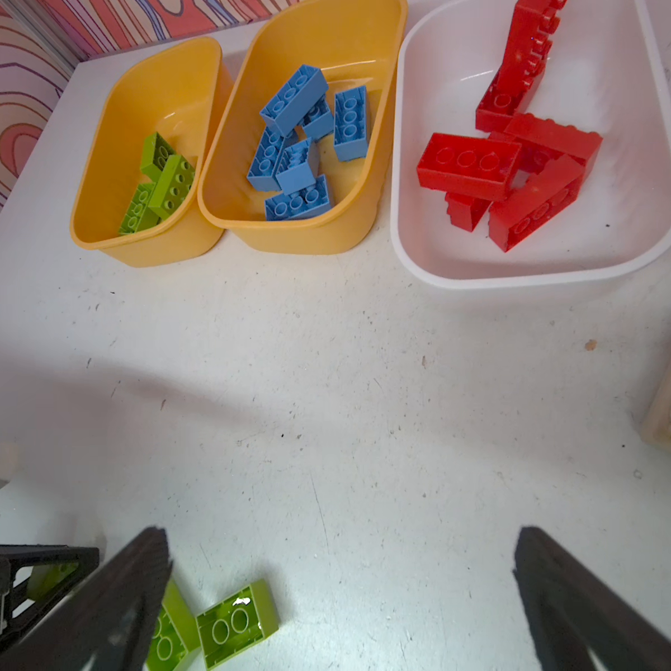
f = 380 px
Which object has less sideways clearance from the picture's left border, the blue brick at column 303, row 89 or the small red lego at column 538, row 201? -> The blue brick
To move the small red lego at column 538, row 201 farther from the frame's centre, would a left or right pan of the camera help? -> Left
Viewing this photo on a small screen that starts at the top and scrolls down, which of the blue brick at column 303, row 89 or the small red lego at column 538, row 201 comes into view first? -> The blue brick
